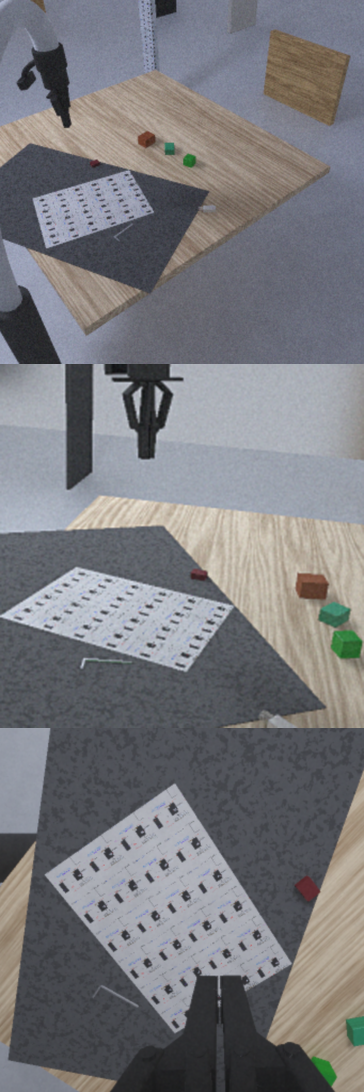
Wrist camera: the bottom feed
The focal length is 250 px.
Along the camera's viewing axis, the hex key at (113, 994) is 404 millimeters out.
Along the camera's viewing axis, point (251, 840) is 314 millimeters out.
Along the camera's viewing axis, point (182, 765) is 300 millimeters out.
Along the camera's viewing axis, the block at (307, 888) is 311 millimeters out.
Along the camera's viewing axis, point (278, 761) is 282 millimeters out.
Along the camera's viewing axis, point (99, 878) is 357 millimeters out.
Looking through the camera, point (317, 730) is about 265 millimeters away.
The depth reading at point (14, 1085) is 1338 millimeters.
